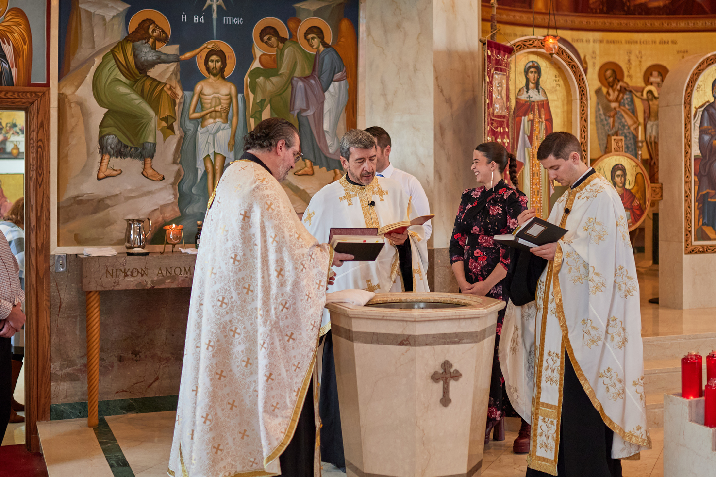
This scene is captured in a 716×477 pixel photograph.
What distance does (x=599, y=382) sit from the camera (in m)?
3.93

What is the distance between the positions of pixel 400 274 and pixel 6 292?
2.15 m

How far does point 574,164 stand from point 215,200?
1.80 meters

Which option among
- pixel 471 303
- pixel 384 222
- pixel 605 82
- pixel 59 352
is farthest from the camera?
pixel 605 82

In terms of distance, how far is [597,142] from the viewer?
44.5 feet

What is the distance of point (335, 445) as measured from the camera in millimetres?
4692

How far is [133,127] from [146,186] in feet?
1.46

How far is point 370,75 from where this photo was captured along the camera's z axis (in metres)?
6.65

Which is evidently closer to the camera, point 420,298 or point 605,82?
point 420,298

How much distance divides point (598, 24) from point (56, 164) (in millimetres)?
10150

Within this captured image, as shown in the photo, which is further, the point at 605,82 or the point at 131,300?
the point at 605,82

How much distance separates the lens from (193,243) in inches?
249

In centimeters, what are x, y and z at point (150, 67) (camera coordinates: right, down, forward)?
(-155, -128, 616)

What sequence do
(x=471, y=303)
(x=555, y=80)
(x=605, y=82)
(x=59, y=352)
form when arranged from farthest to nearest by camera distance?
(x=605, y=82) → (x=555, y=80) → (x=59, y=352) → (x=471, y=303)

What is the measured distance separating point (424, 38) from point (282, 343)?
365 centimetres

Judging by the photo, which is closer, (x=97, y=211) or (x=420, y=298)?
(x=420, y=298)

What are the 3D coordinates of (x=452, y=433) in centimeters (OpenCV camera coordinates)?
(42, 86, 365)

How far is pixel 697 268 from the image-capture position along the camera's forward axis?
7.97m

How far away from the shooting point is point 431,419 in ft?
11.8

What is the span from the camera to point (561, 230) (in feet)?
12.6

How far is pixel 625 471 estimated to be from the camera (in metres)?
4.52

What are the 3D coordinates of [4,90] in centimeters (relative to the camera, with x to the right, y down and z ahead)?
(-243, -102, 568)

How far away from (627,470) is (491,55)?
341 centimetres
